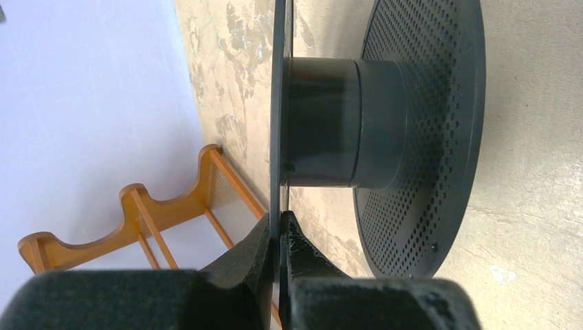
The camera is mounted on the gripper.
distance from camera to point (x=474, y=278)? Approximately 24.6 cm.
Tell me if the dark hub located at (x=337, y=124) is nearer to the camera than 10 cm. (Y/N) N.
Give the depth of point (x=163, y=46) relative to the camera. Its depth is about 55.5 cm.
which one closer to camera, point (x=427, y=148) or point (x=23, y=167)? Point (x=427, y=148) is closer to the camera.
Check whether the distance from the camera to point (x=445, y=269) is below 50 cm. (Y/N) Y.
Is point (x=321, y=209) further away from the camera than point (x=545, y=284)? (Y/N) Y.
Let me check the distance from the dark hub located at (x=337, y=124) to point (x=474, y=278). 19.8 cm
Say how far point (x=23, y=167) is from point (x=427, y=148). 58.2 cm or so.
